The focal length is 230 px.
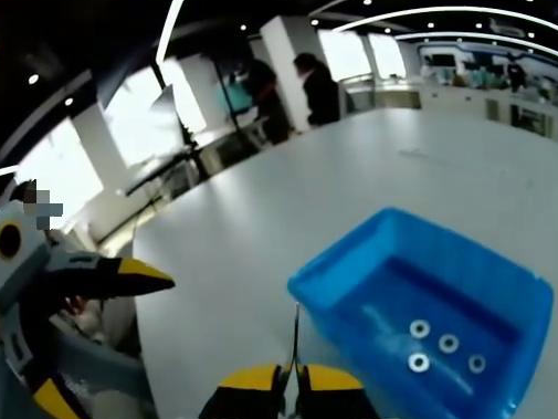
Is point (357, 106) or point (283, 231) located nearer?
point (283, 231)

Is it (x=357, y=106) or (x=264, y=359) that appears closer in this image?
(x=264, y=359)

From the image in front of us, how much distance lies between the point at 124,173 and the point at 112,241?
1153mm

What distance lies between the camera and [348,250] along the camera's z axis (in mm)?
181

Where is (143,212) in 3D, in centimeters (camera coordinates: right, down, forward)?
(-235.7, -2.9, 359.5)

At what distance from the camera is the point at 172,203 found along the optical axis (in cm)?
64.3

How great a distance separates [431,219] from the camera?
0.801 feet

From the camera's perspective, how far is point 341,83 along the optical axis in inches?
55.86

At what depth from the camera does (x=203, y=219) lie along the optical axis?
0.45 m

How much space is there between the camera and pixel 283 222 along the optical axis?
0.34 metres

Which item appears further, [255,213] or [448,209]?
[255,213]

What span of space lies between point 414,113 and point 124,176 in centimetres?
406.5

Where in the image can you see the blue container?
(508, 299)

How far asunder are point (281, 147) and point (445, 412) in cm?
77.2

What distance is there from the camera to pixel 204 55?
5.193 feet

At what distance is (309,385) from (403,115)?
0.98 metres

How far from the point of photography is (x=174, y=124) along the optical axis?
0.73 m

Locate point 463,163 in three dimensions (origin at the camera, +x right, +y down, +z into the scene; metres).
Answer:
(0.350, -0.108, 0.344)
